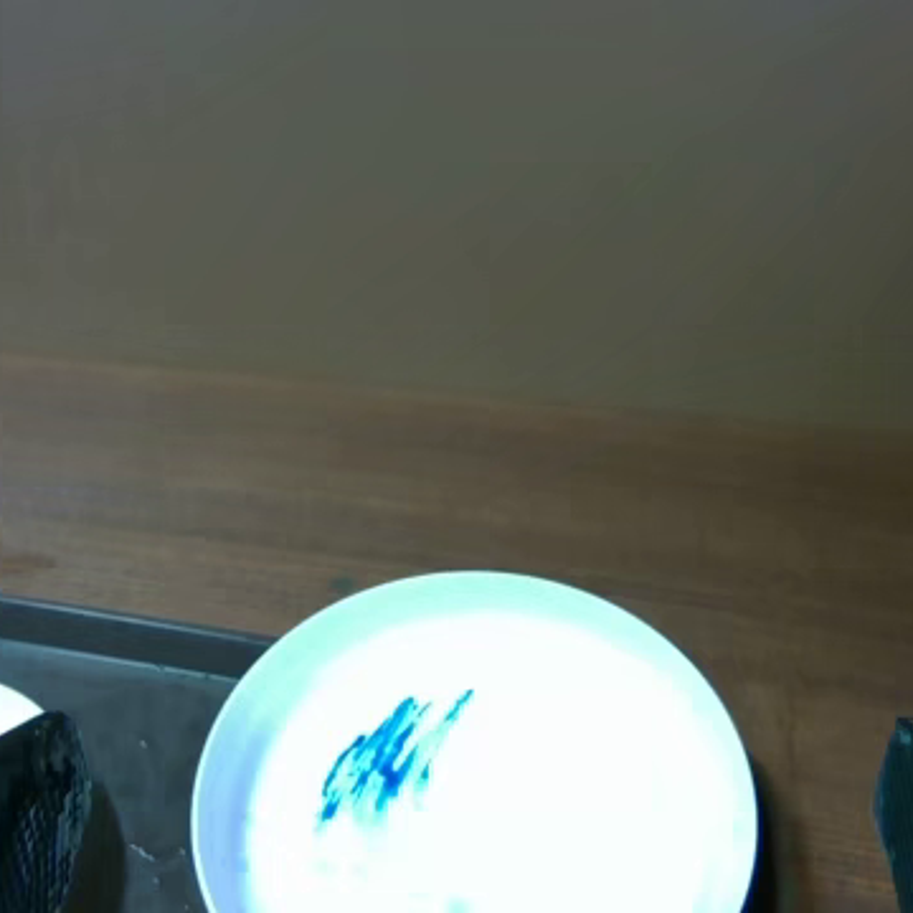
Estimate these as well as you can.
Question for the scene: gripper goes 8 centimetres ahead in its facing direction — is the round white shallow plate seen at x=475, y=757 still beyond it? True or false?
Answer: True.
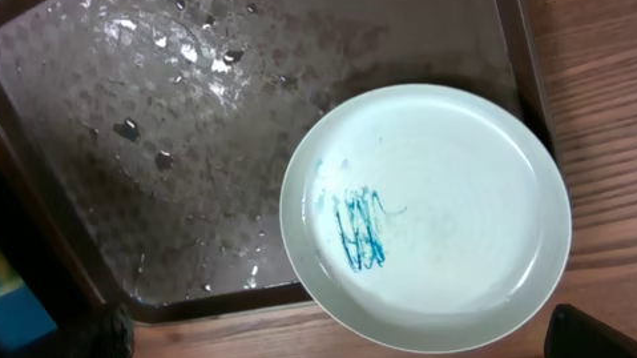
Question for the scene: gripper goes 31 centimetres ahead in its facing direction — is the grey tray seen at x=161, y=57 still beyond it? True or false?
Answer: False.
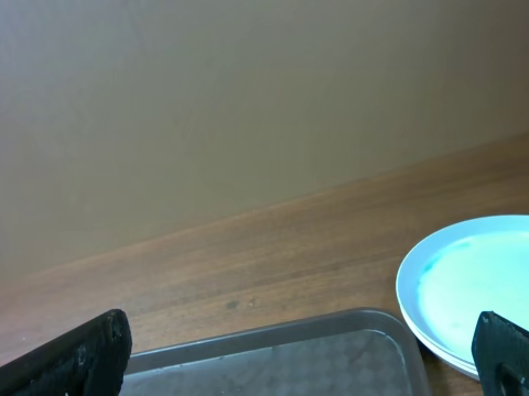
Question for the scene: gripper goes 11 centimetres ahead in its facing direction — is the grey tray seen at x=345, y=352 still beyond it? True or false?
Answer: True.
